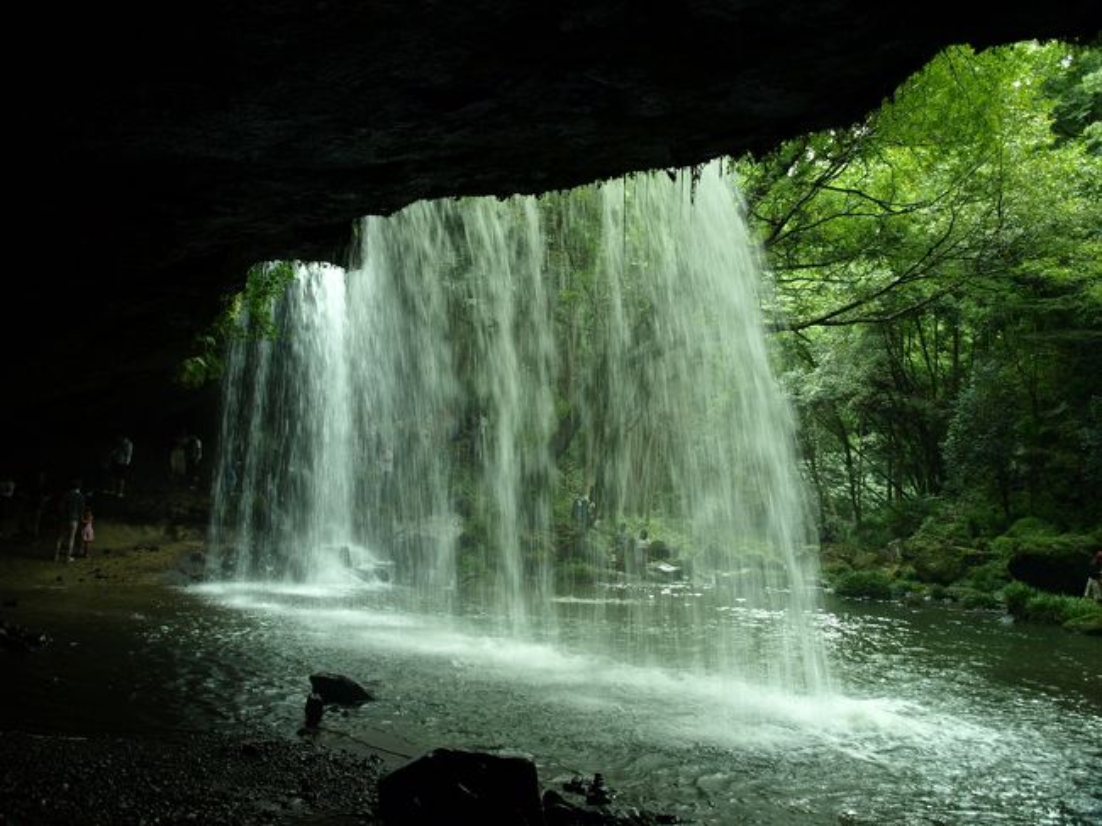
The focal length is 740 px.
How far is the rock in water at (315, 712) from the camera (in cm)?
651.2
